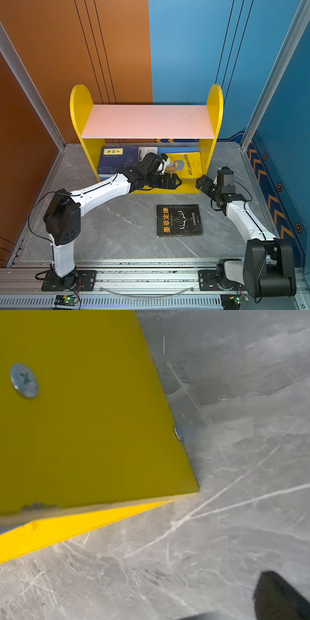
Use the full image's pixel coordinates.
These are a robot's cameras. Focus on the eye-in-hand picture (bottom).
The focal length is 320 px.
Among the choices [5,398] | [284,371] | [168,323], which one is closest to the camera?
[5,398]

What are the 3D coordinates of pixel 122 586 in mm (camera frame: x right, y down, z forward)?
(-24, 74, 230)

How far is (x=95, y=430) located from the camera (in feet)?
0.381

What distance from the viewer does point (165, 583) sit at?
218 millimetres

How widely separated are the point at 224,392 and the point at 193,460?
0.044 m

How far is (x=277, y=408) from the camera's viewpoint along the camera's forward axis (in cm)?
19.2

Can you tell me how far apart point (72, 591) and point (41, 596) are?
0.105 feet

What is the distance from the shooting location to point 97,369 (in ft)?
0.445

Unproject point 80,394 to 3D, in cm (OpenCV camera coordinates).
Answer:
(-2.9, -2.5, 11.5)

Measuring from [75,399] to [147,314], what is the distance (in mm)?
145

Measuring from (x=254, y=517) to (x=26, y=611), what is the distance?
19.0 cm

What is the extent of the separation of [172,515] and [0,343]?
0.156 m

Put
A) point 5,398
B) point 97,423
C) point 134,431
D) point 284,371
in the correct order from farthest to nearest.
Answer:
1. point 284,371
2. point 134,431
3. point 97,423
4. point 5,398

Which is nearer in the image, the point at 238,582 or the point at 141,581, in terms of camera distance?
the point at 238,582

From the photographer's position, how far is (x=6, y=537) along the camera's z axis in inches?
10.17

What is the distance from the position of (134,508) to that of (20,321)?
0.466ft

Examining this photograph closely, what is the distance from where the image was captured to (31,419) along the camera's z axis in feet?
0.283

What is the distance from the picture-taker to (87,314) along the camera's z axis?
14.6 centimetres

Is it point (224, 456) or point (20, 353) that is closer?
point (20, 353)

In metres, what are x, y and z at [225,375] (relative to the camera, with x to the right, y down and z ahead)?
(0.043, -0.054, 0.204)

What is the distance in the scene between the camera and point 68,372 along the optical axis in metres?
0.113

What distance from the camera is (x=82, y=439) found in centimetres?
10.7

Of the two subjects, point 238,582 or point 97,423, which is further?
point 238,582
